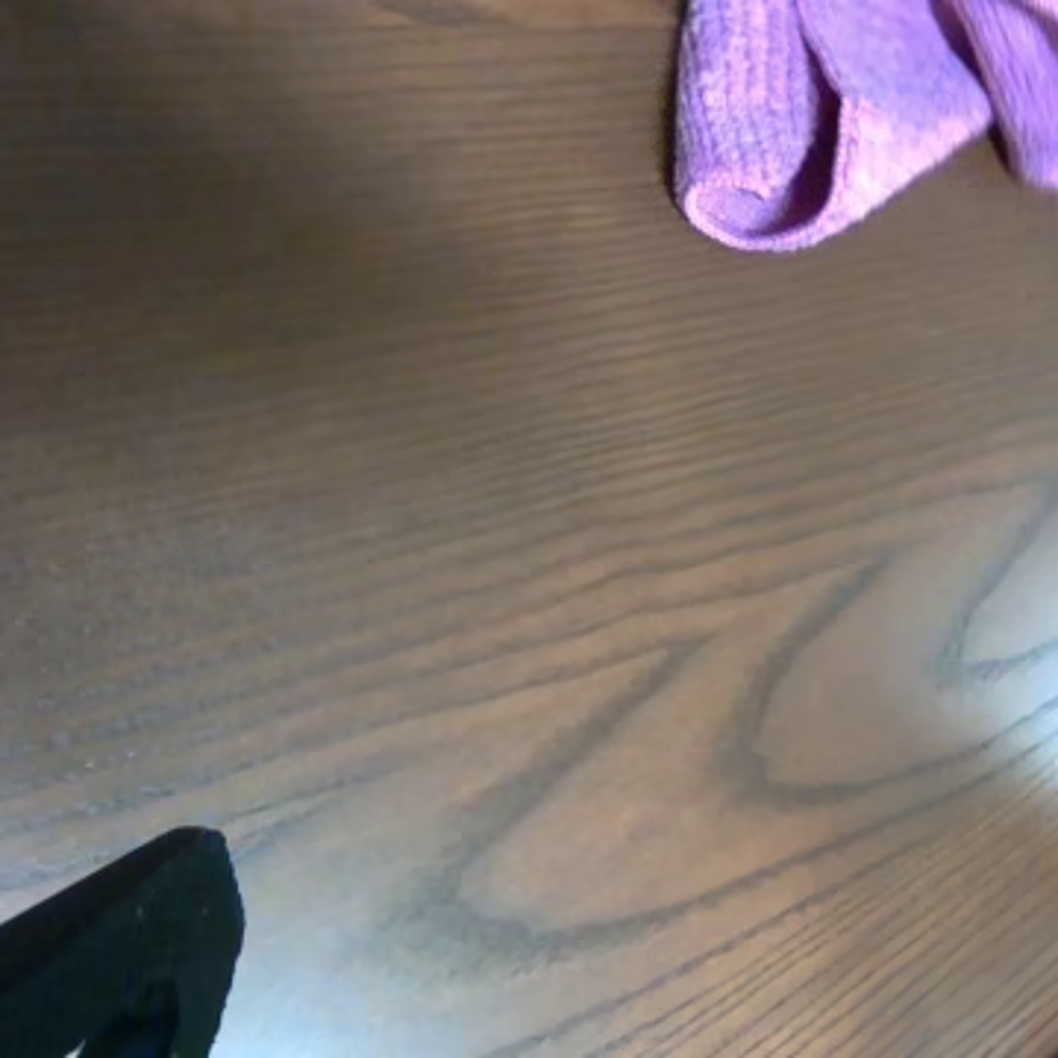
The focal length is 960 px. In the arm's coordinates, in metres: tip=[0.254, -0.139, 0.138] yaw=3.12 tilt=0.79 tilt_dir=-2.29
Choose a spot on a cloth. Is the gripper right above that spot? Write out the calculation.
Cloth: pixel (836, 89)
Spot straight below the gripper: (301, 738)
Offset right in the image ~ 0.150 m
Offset up in the image ~ 0.199 m
Image right, in the arm's axes = (cos(yaw), sin(yaw)) = (cos(3.12), sin(3.12)) = (-1.000, 0.022)
Image up, in the arm's axes = (-sin(yaw), cos(yaw)) = (-0.022, -1.000)
Move = offset right * image right + offset up * image up = 0.150 * (-1.000, 0.022) + 0.199 * (-0.022, -1.000) = (-0.154, -0.196) m
Goal = tip + move = (0.254, -0.139) + (-0.154, -0.196) = (0.100, -0.335) m
Distance to move = sqrt((-0.154)**2 + (-0.196)**2) = 0.249 m
Lined up (within 0.02 m)? 0.249 >= 0.02, so no
